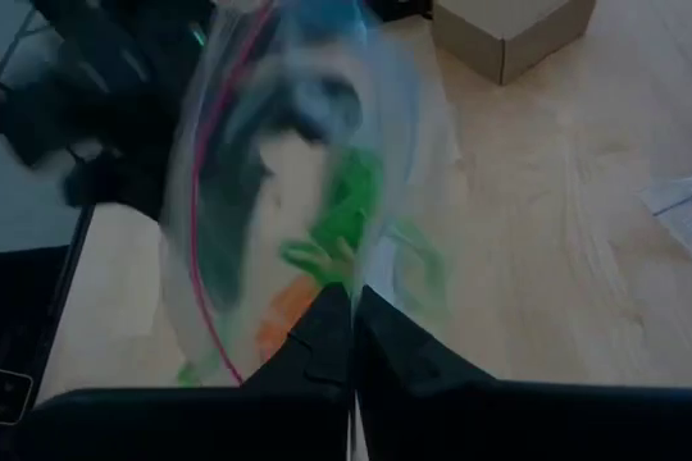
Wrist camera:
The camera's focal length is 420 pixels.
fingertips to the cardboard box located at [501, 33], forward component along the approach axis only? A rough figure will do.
31 cm
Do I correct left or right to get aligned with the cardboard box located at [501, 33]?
Right
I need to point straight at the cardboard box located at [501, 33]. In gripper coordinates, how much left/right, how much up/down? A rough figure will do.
Right 17 cm and up 9 cm
